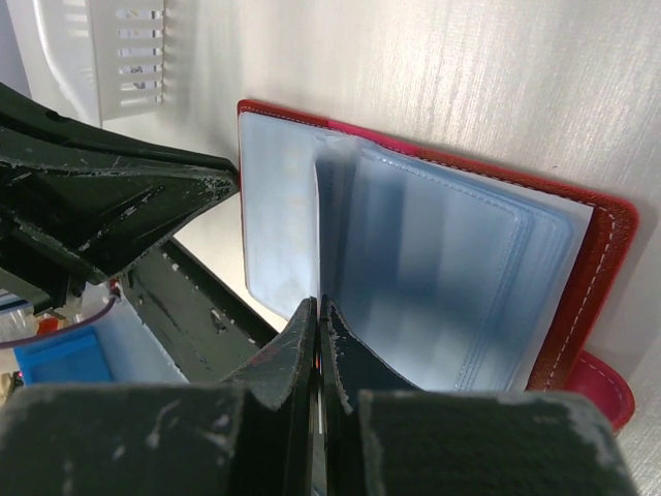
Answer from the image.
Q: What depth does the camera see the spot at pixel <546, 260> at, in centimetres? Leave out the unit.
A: 10.0
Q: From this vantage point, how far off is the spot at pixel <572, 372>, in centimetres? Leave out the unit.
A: 10.7
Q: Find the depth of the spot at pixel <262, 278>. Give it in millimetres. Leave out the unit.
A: 204
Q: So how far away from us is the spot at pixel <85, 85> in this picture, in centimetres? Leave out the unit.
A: 23.8
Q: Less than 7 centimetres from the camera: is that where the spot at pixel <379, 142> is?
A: no
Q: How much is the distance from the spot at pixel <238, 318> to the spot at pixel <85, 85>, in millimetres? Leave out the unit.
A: 168
